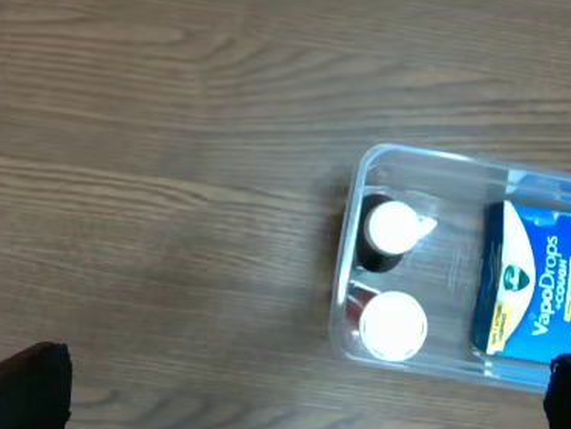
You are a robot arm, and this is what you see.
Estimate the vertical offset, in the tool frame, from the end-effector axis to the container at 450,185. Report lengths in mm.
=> Down by 78 mm.
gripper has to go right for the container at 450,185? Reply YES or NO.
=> YES.
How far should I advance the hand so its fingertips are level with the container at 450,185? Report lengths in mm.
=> Approx. 252 mm.
